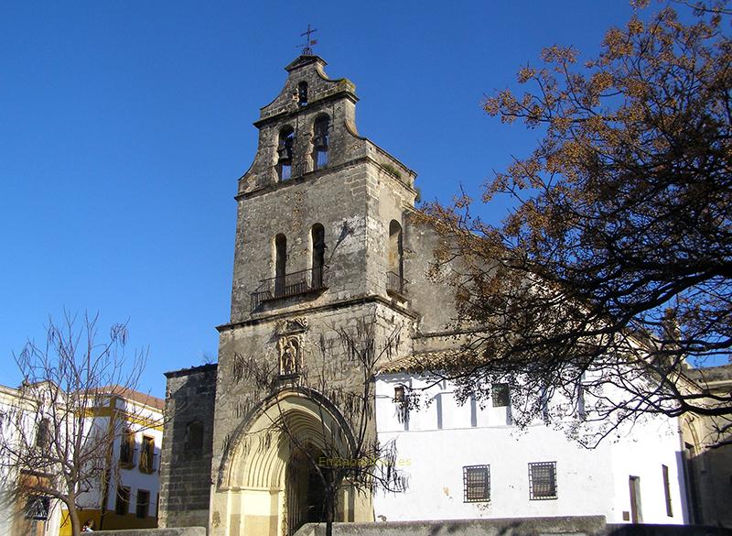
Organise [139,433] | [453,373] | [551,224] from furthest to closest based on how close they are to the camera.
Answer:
[139,433], [453,373], [551,224]

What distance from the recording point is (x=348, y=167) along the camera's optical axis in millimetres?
24984

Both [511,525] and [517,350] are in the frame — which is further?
[511,525]

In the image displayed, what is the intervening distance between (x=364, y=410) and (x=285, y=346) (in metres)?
3.63

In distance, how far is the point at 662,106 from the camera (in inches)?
382

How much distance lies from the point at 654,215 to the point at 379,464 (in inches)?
515

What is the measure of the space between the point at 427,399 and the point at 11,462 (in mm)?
15711

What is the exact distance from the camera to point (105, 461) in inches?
1123

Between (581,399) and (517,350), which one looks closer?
(517,350)

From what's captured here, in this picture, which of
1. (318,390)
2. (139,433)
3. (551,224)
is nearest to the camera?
(551,224)

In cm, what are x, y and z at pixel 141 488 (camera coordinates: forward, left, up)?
(3659, 979, -962)

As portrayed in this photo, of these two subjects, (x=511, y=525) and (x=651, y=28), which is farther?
(x=511, y=525)

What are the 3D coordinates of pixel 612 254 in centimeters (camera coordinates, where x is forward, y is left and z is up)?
(982, -289, 16)

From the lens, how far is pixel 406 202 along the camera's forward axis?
2636 centimetres

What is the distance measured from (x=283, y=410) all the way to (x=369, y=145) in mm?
8142

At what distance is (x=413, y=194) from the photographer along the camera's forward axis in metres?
26.8

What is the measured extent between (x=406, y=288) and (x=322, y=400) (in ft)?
14.3

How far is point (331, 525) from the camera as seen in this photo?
1538 cm

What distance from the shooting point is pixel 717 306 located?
12.0 m

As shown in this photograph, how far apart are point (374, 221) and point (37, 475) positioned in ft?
43.4

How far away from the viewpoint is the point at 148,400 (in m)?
41.2

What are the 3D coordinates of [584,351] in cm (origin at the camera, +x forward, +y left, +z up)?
(1280, -333, -127)

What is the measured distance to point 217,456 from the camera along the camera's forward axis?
24.4 m
